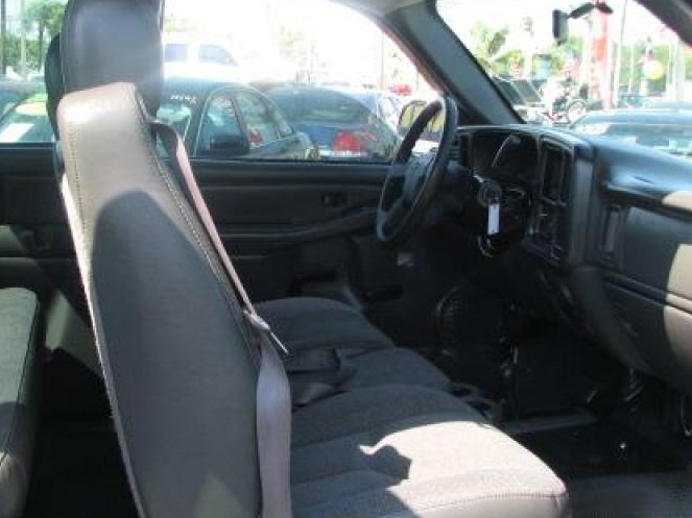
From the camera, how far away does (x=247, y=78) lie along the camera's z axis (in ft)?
11.4

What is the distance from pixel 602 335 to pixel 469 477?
917 mm

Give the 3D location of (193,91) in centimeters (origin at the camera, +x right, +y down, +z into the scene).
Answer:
(-55, -61, 327)

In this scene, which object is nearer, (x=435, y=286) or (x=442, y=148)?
(x=442, y=148)

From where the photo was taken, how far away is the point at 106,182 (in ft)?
4.41

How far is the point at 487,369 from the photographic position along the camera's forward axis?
123 inches

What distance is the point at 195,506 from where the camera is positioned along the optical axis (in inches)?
55.0

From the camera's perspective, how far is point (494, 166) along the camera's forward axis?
293 cm

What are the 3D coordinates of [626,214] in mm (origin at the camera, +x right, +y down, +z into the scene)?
(657, -106, 2184)

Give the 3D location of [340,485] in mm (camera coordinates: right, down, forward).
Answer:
(-10, 402, 1641)

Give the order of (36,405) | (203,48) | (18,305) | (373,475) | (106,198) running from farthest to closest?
(203,48), (18,305), (36,405), (373,475), (106,198)

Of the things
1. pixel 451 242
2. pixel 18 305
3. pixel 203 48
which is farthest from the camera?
pixel 203 48

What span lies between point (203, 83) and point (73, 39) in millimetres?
1726

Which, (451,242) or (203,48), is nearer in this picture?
(451,242)

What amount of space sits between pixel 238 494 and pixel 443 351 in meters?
1.90

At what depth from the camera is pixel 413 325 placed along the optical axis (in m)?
3.31

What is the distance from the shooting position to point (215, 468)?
54.7 inches

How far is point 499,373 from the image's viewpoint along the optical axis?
300 centimetres

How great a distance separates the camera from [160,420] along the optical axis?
137cm

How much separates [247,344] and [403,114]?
7.02ft

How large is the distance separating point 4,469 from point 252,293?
1661 millimetres

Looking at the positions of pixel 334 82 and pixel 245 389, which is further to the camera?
pixel 334 82

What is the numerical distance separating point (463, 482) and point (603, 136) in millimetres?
1375
